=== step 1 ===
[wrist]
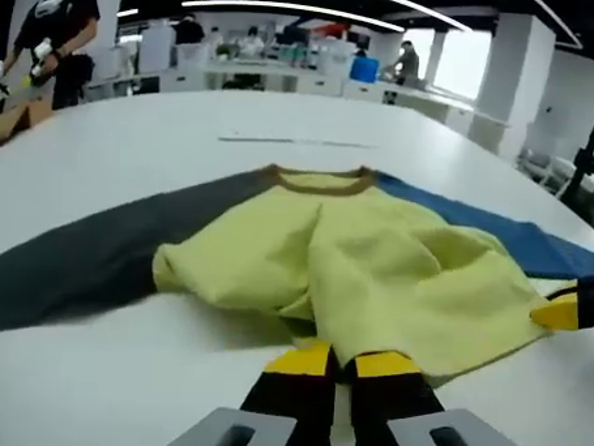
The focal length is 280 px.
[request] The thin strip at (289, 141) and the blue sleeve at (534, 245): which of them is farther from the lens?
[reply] The thin strip.
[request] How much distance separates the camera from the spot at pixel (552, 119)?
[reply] 254.7 centimeters.
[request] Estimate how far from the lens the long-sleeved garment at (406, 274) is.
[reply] 19.0 centimeters.
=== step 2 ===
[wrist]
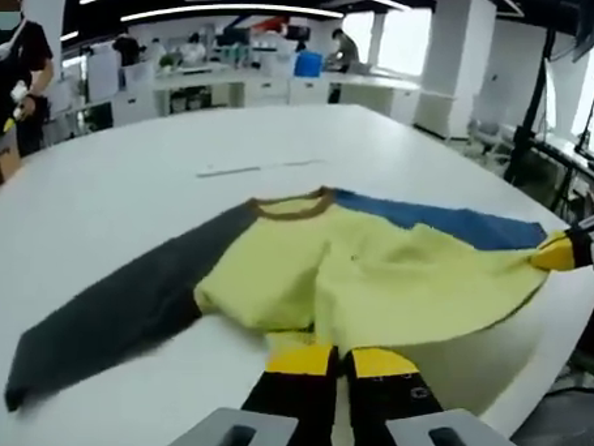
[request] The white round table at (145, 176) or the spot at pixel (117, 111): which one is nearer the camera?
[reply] The white round table at (145, 176).
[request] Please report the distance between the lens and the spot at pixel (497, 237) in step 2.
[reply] 37.1 centimeters.
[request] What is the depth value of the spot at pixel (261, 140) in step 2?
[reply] 68.8 centimeters.
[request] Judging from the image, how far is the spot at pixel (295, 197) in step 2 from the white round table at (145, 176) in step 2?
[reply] 32.9 centimeters.
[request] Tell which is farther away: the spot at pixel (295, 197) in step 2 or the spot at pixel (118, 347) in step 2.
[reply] The spot at pixel (295, 197) in step 2.
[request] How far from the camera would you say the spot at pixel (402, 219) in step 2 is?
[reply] 40.0 centimeters.
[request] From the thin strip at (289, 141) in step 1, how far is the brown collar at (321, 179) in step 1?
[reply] 15.9 centimeters.
